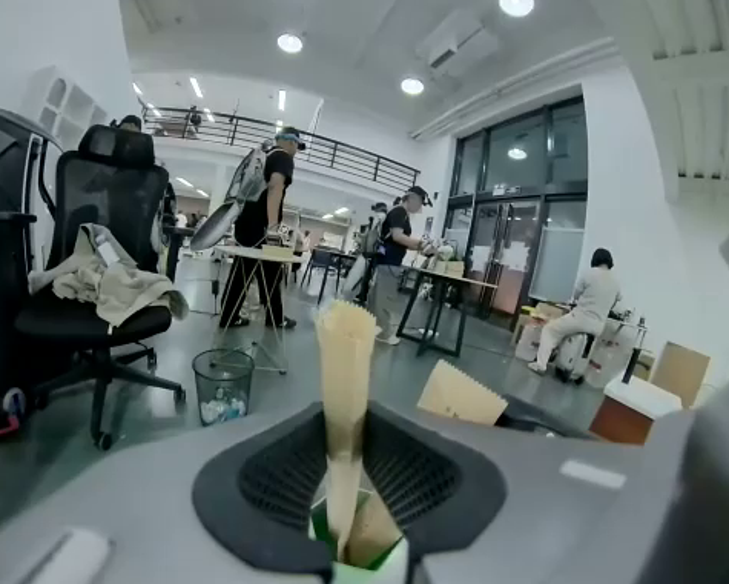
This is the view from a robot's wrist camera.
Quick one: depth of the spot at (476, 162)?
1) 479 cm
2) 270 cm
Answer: 1)
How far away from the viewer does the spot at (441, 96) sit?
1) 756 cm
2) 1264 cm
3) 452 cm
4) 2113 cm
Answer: 3)
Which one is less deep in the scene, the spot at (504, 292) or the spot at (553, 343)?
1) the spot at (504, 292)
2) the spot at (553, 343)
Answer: 2)
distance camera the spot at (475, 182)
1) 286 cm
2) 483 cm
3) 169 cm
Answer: 2)
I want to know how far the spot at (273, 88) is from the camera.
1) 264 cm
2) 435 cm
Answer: 2)
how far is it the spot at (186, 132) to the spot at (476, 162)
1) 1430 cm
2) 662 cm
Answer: 2)
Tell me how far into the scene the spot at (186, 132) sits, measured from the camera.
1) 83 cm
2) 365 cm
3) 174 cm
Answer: 2)
